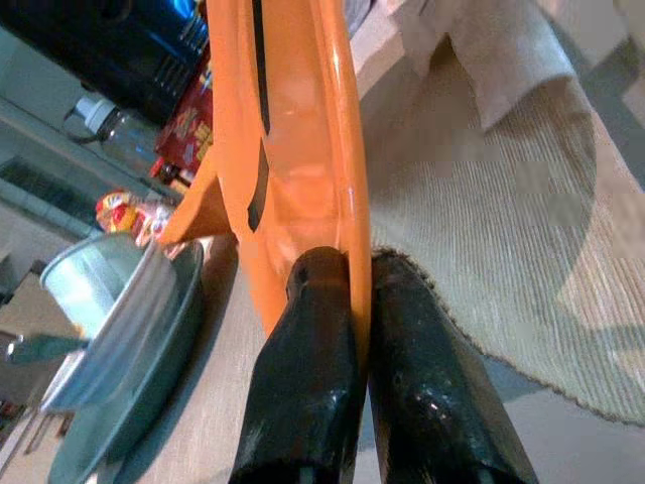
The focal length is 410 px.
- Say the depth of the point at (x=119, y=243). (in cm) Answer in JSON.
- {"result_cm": 33.6}
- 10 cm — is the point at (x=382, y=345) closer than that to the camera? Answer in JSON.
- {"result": true}
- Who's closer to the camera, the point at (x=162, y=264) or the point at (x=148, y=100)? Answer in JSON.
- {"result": "point at (x=162, y=264)"}
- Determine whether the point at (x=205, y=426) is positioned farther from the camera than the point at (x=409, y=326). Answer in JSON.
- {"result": true}
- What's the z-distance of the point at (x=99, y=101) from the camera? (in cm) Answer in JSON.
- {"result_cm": 69.8}
